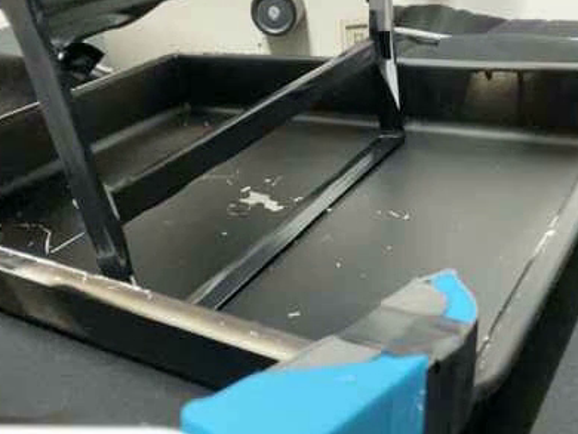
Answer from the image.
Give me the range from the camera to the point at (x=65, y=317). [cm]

26.6 centimeters

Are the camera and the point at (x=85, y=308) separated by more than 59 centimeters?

no

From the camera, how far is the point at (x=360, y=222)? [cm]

33.7 centimeters

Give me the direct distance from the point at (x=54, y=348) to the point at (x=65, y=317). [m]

0.026 meters

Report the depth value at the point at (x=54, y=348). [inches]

11.2 inches

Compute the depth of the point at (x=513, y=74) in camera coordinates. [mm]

386 millimeters

